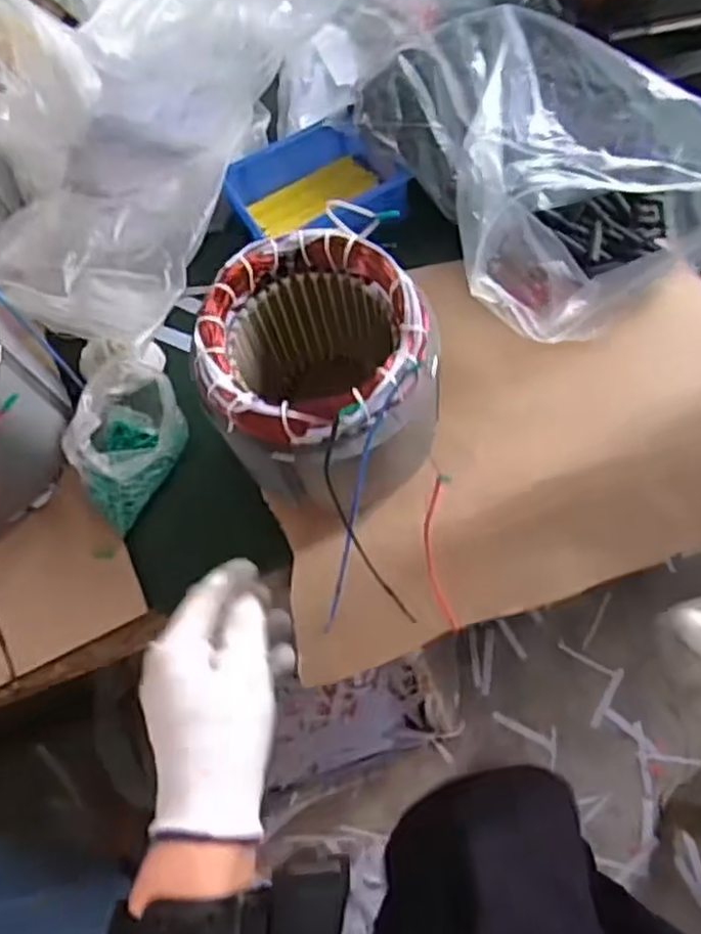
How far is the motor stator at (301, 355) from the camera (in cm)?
50.2
